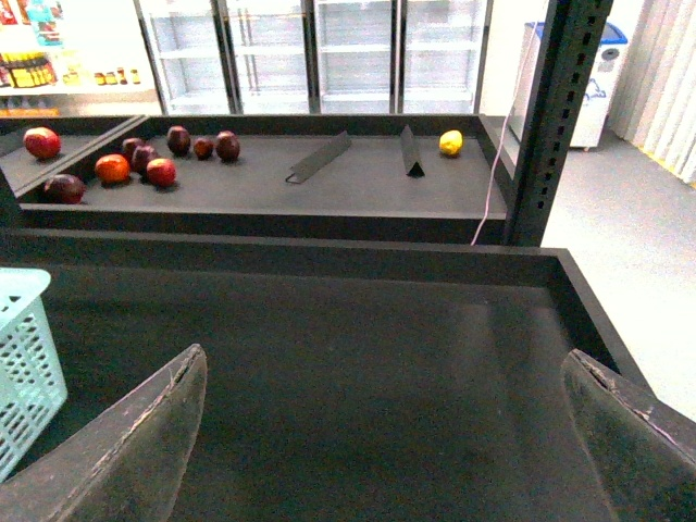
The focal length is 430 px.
(1) Say how much deeper point column 480, row 365 sits than point column 12, row 400. [mm] Reply in plain English.
Solution: Approximately 151 mm.
(2) How far would I have to move to get from point column 12, row 400 to point column 541, row 320 in a straight line in mm? Reply in plain English.
Solution: 738 mm
(3) does point column 218, row 152 sit further than 700 mm away from the lens
Return a boolean.
Solution: True
(4) What distance separates point column 557, row 294 from the camera in mm? Reply in plain English.
Solution: That's 729 mm.
(5) What's the front-to-back distance from point column 128, row 421 to point column 25, row 346, relative to the camera in mm? Reply in plain English.
Solution: Point column 25, row 346 is farther by 427 mm.
(6) Any idea how far point column 25, row 346 is from point column 480, row 365 in mm? Reply in plain English.
Solution: It's about 589 mm.
